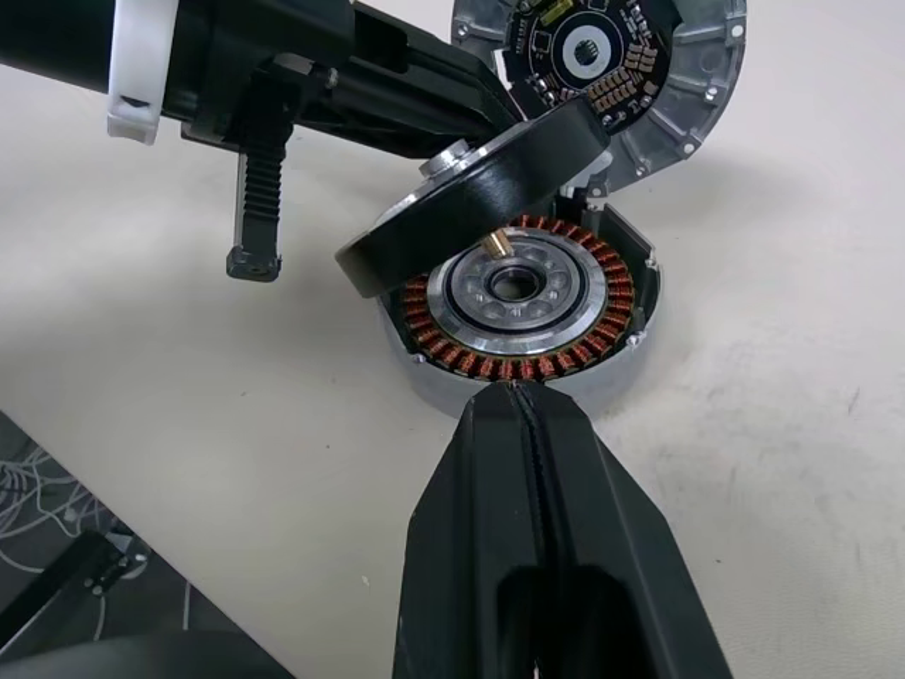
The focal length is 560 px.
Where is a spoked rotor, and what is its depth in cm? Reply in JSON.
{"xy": [474, 191], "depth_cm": 13.2}
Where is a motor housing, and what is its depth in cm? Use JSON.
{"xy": [522, 303], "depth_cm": 18.6}
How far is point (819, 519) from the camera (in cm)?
15.4
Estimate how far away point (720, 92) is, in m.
0.17
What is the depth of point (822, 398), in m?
0.18
